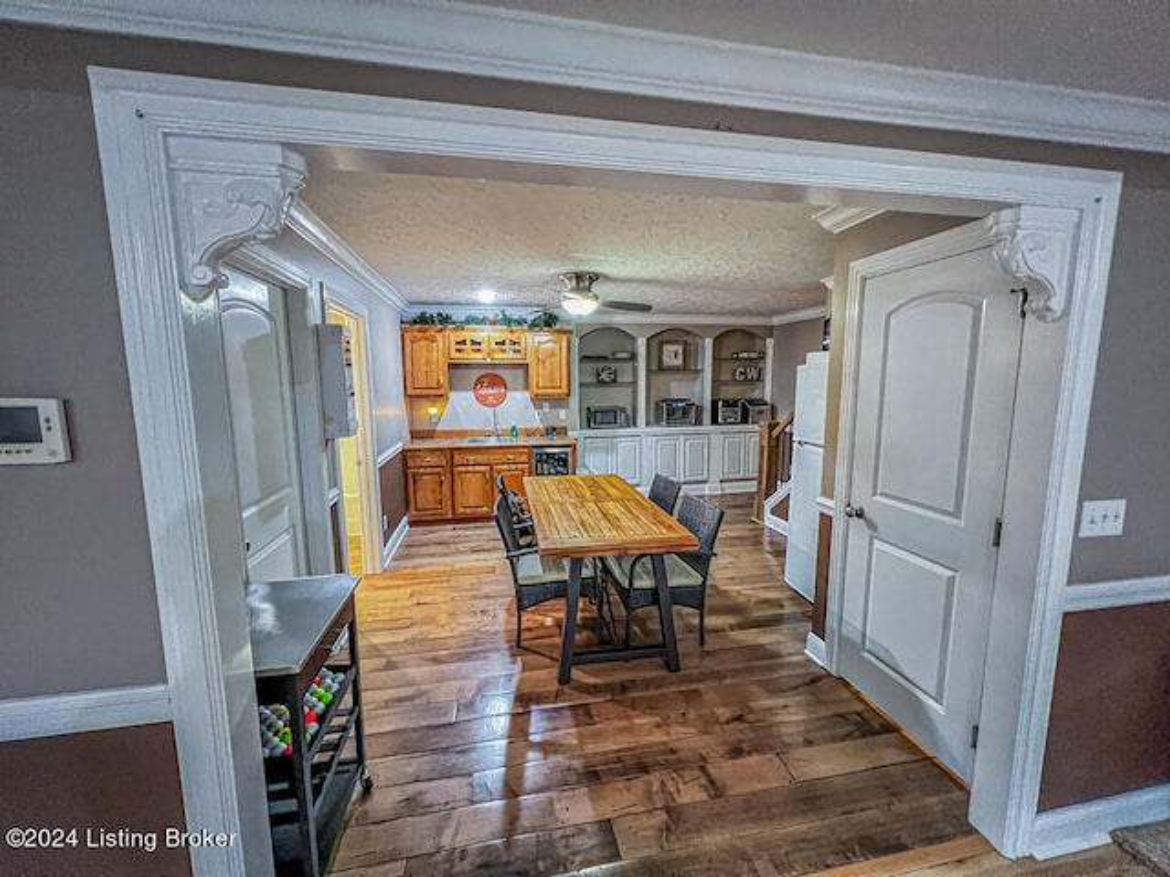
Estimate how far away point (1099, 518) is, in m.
1.471
